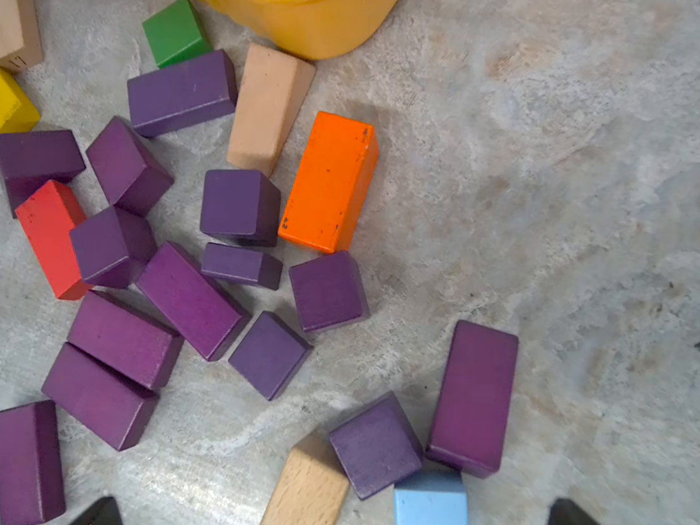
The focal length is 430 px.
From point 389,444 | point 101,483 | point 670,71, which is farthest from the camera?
point 101,483

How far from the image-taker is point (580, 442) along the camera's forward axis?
0.675ft

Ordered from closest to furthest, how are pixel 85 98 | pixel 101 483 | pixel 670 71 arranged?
pixel 670 71
pixel 101 483
pixel 85 98

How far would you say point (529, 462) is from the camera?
0.208 m

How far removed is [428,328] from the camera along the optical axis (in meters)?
0.224

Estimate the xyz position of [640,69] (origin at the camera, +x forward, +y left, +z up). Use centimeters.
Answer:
(22.5, -14.8, 9.1)

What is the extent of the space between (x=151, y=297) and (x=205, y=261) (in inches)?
1.76

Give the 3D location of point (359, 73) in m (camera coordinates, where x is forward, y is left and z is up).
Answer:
(0.250, -0.005, 0.101)

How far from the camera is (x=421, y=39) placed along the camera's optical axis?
0.807 ft

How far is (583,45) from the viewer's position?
23.1 cm

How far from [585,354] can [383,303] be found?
0.333ft

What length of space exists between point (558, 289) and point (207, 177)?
185 millimetres

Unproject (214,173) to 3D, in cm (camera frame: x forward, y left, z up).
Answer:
(22.1, 7.0, 4.2)

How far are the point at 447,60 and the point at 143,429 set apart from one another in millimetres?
258

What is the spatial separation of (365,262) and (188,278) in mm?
96

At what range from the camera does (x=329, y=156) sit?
21.3cm

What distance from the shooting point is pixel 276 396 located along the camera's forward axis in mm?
222

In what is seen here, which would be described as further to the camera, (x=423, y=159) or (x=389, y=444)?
(x=423, y=159)

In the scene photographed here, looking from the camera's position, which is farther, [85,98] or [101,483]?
[85,98]

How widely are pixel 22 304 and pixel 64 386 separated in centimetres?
6.6

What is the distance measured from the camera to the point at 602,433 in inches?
8.07

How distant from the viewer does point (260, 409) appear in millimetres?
234

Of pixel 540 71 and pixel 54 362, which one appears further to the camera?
pixel 54 362
